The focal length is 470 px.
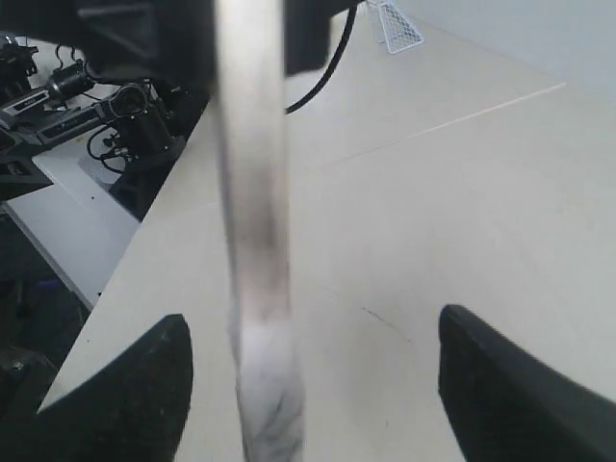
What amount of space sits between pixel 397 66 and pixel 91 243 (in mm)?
953

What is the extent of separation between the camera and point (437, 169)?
60.7 centimetres

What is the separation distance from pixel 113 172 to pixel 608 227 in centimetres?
117.7

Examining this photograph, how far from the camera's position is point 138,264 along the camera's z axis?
68.0 cm

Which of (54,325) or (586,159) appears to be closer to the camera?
(586,159)

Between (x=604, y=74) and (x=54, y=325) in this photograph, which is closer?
(x=604, y=74)

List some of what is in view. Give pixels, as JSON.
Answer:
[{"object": "brush", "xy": [252, 192]}]

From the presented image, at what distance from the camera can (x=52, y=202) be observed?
4.241 feet

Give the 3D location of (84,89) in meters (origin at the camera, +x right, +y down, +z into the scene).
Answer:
(-0.471, -0.261, 1.014)

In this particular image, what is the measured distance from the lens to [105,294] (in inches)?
25.15

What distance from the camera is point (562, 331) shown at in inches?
13.69

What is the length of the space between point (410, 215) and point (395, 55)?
716 millimetres

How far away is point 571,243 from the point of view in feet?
1.377

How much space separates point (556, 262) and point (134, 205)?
1.165m

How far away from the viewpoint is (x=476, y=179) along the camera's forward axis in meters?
0.556

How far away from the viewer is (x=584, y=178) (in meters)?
0.490

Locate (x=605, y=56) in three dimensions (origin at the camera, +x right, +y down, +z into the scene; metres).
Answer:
(0.364, -0.190, 0.582)

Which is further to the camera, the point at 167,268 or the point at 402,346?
the point at 167,268
